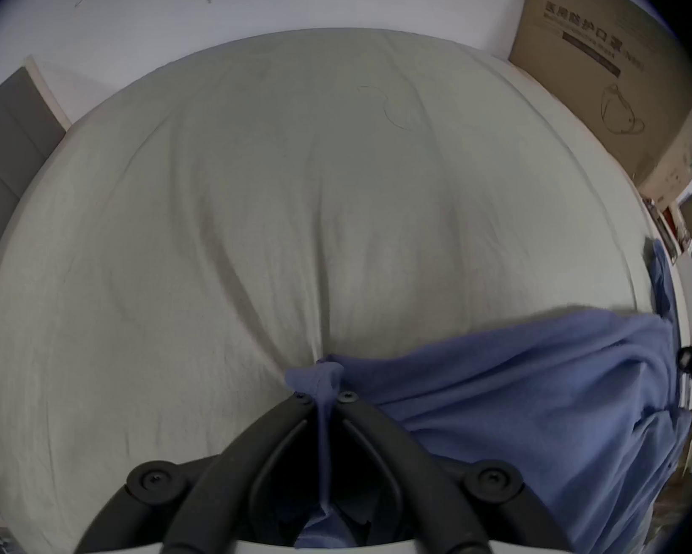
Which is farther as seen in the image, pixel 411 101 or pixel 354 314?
pixel 411 101

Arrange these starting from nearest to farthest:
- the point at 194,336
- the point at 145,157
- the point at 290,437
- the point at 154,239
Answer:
the point at 290,437 < the point at 194,336 < the point at 154,239 < the point at 145,157

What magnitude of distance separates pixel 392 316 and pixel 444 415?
0.186ft

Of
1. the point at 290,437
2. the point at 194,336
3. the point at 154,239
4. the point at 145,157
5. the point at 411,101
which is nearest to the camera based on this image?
the point at 290,437

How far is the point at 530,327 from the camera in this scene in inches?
4.08

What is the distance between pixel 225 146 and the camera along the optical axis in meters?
0.150

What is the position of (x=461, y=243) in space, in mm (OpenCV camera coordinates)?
(64, -18, 122)

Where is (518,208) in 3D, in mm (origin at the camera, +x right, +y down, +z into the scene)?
(123, -49, 139)

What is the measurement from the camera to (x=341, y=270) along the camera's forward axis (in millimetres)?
112

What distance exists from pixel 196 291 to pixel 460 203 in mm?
156

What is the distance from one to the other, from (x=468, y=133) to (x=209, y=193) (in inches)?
8.32

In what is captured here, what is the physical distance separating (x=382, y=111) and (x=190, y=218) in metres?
0.172

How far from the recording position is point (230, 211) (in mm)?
124

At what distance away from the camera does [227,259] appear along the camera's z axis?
0.364ft

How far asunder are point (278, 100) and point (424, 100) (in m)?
0.142

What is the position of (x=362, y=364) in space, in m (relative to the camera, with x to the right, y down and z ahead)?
(0.007, 0.037, 0.097)

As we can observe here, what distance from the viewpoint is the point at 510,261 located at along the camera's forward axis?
0.394 feet

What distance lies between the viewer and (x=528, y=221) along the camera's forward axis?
135 mm

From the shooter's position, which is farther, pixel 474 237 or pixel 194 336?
pixel 474 237

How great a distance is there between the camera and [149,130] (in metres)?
0.174

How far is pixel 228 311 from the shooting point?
101 millimetres

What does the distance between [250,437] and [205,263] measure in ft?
0.288

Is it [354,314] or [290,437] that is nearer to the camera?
[290,437]
